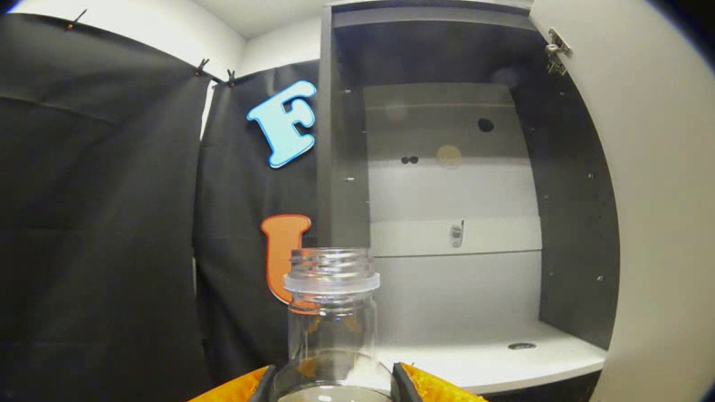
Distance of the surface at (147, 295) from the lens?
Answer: ~490 millimeters
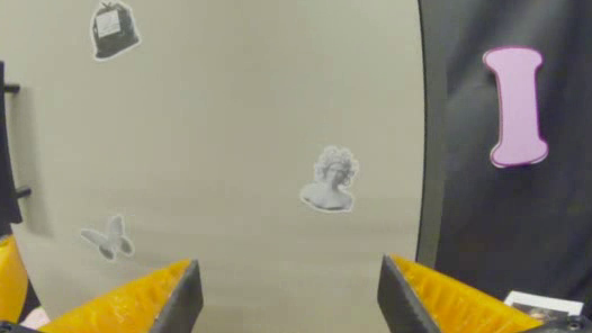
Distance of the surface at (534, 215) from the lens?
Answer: ~672 millimeters
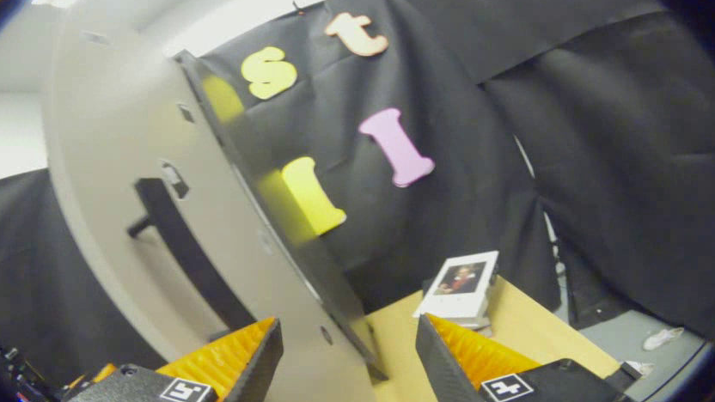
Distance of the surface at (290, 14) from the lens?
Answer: ~926 millimeters
